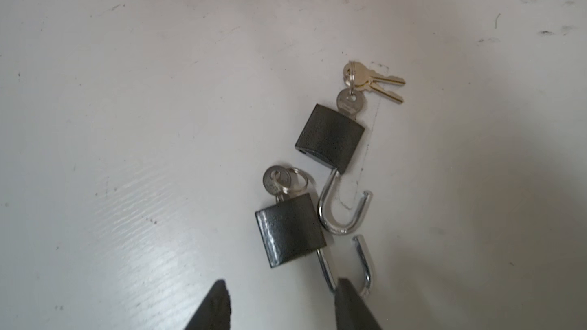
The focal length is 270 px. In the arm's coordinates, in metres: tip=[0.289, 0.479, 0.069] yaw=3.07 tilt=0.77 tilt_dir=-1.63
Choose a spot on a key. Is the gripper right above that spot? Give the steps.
Key: pixel (278, 180)
Spot straight below the gripper: (281, 270)
Offset right in the image ~ -0.001 m
Offset up in the image ~ 0.045 m
Image right, in the arm's axes = (cos(yaw), sin(yaw)) = (cos(3.07), sin(3.07)) = (-0.997, 0.072)
Image up, in the arm's axes = (-sin(yaw), cos(yaw)) = (-0.072, -0.997)
Move = offset right * image right + offset up * image up = -0.001 * (-0.997, 0.072) + 0.045 * (-0.072, -0.997) = (-0.002, -0.045) m
Target = tip + move = (0.289, 0.479) + (-0.002, -0.045) = (0.287, 0.434) m
Length of the move = sqrt((-0.002)**2 + (-0.045)**2) = 0.045 m
Lined up (within 0.02 m)? 0.045 >= 0.02, so no
